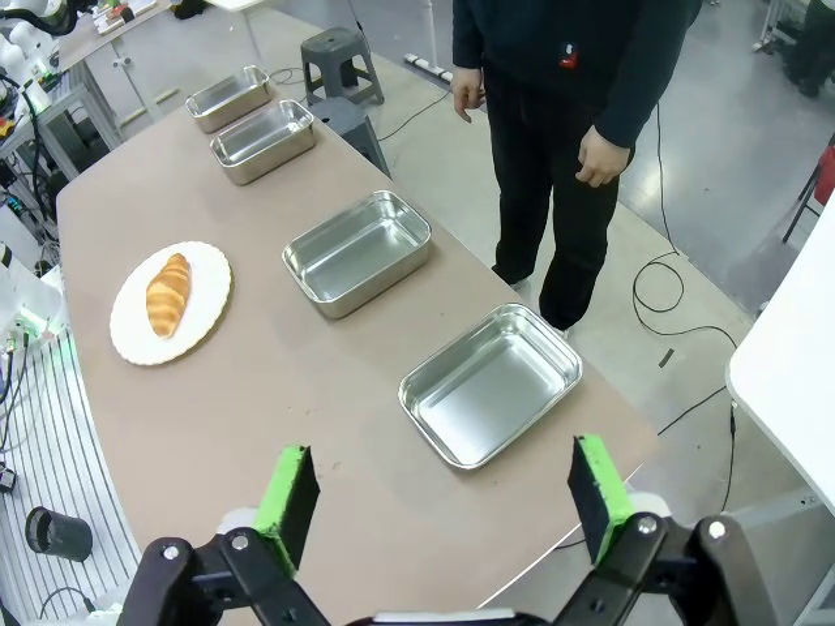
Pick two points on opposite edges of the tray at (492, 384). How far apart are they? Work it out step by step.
True size ≈ 13.2 cm
Opposite edges: (454, 340), (528, 428)
Size in pixels = √((528 - 454)² + (428 - 340)²) = 115 px
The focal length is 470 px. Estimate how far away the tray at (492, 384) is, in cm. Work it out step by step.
Distance from the camera = focal length · true size / size in pixels = 470 · 13.2 / 115 = 53.9 cm
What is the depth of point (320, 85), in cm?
240.3
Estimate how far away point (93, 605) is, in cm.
54.5
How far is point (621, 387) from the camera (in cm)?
143.7
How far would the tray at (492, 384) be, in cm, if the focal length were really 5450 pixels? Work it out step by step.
Distance from the camera = focal length · true size / size in pixels = 5450 · 13.2 / 115 = 625.6 cm
